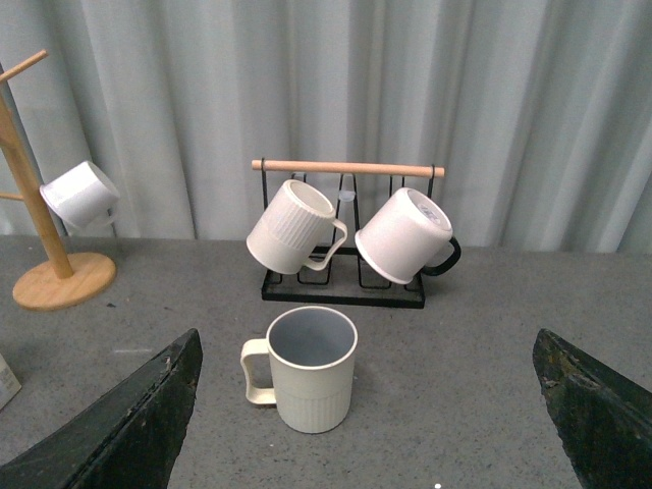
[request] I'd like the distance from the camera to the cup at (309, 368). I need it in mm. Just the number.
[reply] 340
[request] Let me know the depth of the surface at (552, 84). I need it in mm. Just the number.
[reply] 600
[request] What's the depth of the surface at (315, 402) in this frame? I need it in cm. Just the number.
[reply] 36.3
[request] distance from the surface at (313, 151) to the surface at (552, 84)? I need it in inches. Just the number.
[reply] 14.7
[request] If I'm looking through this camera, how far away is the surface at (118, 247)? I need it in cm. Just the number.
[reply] 68.8
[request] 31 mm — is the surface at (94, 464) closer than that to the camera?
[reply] nope
